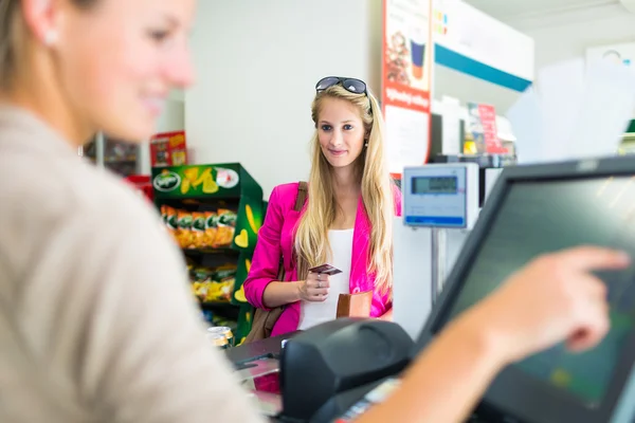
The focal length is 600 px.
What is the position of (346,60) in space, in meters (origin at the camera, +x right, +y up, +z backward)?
(0.21, 1.09, -4.34)

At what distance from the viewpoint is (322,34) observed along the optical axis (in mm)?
4430

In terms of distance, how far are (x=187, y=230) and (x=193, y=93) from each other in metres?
1.20

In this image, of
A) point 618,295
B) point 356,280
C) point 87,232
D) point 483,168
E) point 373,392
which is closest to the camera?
point 87,232

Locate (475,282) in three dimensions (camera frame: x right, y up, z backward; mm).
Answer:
(237, -107, -900)

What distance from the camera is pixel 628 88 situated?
0.94m

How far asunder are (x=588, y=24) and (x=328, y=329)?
8.24 m

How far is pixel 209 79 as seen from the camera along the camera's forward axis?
16.8ft

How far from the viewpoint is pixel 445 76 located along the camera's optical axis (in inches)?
337

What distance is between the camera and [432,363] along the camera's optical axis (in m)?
0.58

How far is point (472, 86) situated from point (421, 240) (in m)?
7.89

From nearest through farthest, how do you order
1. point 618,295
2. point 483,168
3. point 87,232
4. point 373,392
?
point 87,232 < point 618,295 < point 373,392 < point 483,168

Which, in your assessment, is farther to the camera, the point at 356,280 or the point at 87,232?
the point at 356,280

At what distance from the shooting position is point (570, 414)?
2.15ft

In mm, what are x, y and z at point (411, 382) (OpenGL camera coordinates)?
(92, -168, -591)

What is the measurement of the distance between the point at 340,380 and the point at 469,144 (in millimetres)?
4633

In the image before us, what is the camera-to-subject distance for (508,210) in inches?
35.6

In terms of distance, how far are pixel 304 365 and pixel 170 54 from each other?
0.57 metres

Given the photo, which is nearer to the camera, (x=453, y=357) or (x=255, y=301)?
(x=453, y=357)

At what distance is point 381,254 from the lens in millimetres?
2432

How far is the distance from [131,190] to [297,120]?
404cm

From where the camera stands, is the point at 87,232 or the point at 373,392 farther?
the point at 373,392

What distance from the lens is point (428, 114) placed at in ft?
15.8
